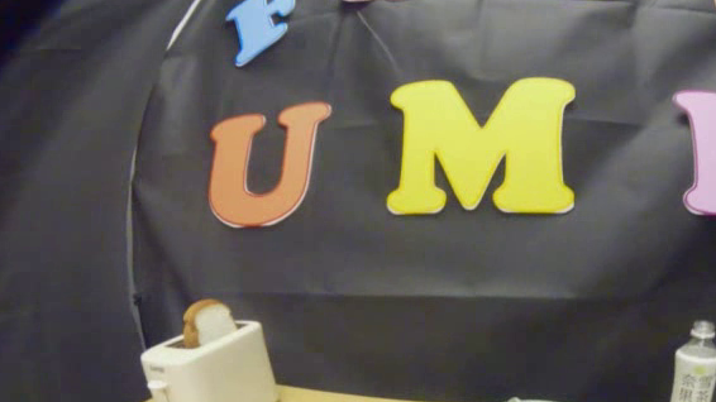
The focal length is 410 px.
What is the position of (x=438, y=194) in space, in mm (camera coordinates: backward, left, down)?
(-756, -149, -14)

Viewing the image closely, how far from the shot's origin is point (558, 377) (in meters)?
0.609

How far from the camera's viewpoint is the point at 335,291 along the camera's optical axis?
801 millimetres

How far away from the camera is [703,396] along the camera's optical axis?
11.29 inches

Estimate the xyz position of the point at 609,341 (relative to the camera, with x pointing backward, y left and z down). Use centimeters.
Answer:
(-58.4, -44.4, 28.3)

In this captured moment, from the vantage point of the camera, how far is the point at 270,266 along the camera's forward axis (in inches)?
34.05

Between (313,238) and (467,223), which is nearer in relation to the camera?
(467,223)

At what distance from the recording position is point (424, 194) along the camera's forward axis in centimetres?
76.6

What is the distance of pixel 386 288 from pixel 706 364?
573 mm

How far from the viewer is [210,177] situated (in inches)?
37.56

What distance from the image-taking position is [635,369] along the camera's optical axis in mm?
551

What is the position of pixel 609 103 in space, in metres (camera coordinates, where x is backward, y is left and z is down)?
(-0.668, -0.445, -0.249)

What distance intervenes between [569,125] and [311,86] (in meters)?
0.557

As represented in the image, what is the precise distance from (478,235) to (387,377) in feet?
1.198

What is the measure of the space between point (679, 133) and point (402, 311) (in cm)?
67.2

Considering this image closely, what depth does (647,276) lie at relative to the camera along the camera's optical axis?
1.899ft

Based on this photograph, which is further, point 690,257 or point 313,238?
point 313,238

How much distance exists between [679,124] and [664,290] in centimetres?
38.7

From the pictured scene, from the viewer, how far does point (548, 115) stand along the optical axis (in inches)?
27.82

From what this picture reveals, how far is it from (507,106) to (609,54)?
0.841ft

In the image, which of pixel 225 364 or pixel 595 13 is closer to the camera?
pixel 225 364
